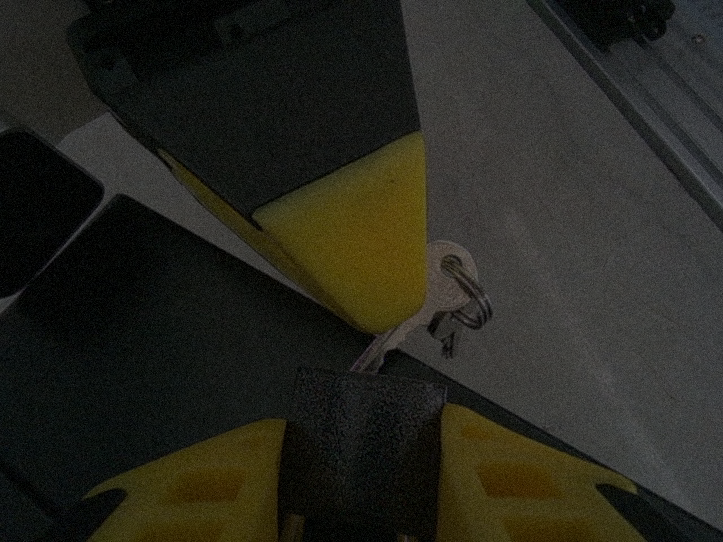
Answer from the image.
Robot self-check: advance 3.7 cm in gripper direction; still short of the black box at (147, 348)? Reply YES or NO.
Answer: NO
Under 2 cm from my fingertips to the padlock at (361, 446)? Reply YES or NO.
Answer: YES
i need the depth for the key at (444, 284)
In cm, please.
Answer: 10 cm
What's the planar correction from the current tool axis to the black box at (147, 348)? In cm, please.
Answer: 5 cm to the left; 0 cm up
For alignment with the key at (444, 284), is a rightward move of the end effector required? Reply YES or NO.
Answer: YES
